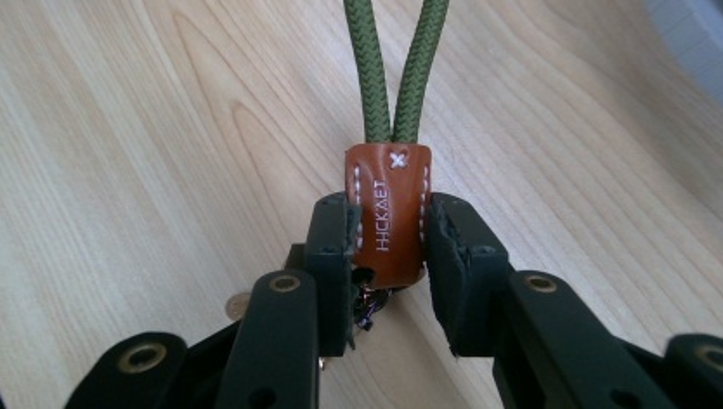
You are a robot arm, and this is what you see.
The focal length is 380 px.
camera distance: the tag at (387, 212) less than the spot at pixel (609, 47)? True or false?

True.

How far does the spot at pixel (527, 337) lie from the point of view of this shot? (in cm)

Roughly 6.1 centimeters.

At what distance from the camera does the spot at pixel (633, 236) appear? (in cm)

Roughly 13.5 centimeters.

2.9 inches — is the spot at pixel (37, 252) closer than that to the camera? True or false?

False.

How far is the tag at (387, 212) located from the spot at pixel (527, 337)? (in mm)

Roughly 42 millimeters.

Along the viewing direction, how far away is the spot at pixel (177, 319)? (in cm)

Roughly 13.5 centimeters.

